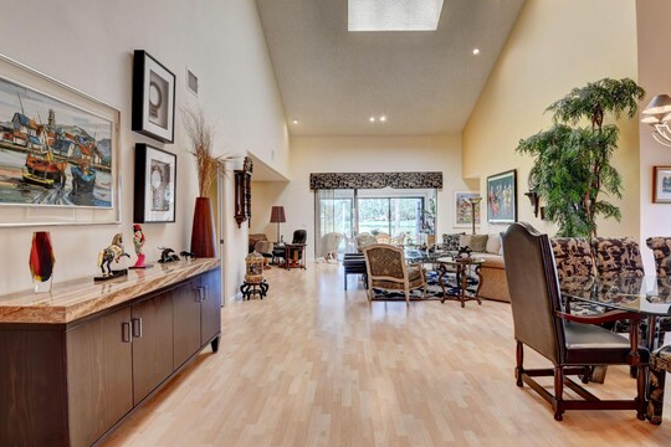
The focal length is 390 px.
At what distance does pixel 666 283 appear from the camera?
9.40ft

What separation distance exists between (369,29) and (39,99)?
6.49 metres

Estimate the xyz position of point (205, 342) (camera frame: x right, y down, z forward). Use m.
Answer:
(-1.09, 0.99, 3.28)

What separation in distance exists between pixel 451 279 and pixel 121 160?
6.17 metres

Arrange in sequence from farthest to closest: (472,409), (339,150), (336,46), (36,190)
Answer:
(339,150) > (336,46) > (472,409) > (36,190)

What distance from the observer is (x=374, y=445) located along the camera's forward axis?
211 centimetres

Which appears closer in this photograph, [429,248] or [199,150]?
[199,150]

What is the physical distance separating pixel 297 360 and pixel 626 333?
9.43 feet

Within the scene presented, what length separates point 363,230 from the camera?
11162 mm

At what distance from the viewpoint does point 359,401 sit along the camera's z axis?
103 inches

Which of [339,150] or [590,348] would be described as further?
[339,150]

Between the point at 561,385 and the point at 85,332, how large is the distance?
2610 millimetres

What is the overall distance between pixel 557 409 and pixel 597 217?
359cm

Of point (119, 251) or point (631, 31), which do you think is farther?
point (631, 31)

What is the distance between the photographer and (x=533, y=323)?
2529 mm

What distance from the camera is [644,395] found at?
235cm

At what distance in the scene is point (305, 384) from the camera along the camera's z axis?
2.89 meters

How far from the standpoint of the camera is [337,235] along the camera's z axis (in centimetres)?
1086

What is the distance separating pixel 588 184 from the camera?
435cm

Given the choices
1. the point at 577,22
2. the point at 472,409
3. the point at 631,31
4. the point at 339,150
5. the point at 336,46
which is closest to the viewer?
the point at 472,409

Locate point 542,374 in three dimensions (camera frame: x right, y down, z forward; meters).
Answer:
(1.47, 1.07, 2.74)

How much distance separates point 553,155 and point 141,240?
4.50 meters

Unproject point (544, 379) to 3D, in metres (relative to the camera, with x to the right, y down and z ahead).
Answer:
(1.61, 1.19, 2.96)
